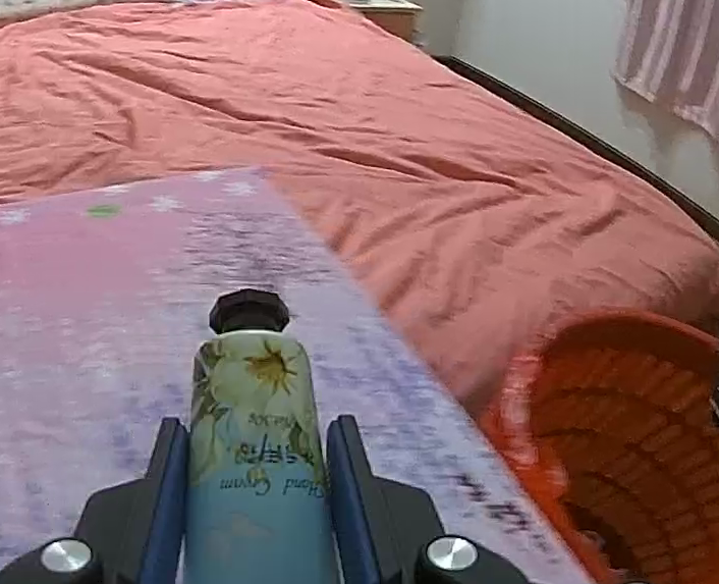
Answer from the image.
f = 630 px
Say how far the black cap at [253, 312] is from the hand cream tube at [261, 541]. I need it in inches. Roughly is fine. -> About 2 inches
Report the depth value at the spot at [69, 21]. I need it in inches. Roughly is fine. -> About 62 inches
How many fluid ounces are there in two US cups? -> Two US cups hold 16 US fluid ounces.
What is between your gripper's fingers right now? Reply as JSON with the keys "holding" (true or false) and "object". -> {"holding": true, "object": "hand cream tube"}
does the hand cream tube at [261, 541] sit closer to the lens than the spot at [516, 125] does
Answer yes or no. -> Yes
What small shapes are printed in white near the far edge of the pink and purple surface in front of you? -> Small white flower- or snowflake-like shapes are printed there.
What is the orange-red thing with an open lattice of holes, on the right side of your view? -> It is a plastic basket.
